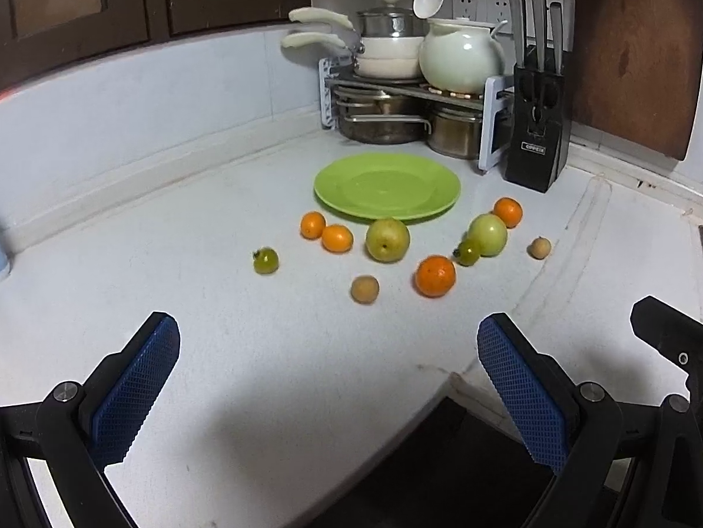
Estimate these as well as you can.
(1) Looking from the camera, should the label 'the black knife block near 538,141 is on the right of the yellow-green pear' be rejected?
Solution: no
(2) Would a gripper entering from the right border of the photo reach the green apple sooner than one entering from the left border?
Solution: yes
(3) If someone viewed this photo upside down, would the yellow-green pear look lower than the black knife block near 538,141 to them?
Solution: no
